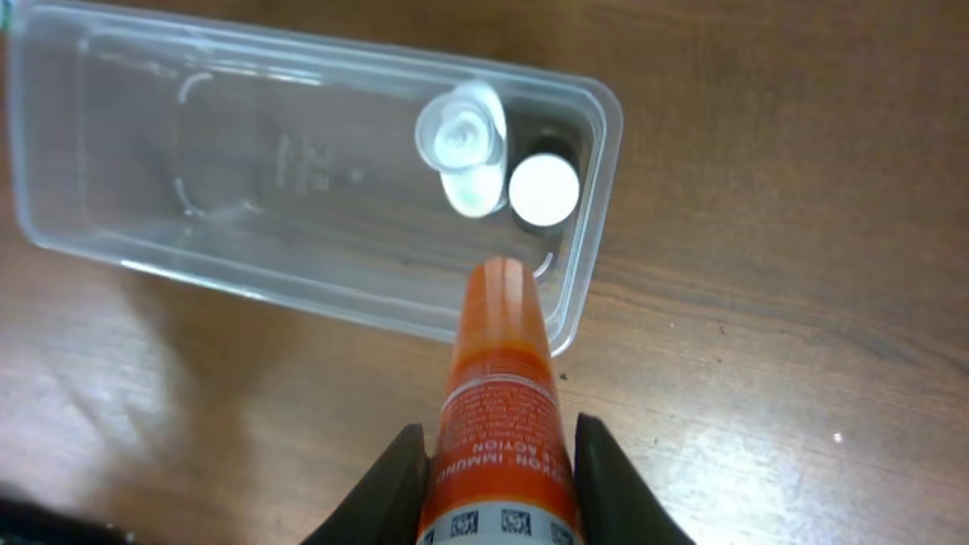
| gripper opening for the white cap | 0.03 meters |
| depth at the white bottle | 0.18 meters |
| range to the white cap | 0.22 meters |
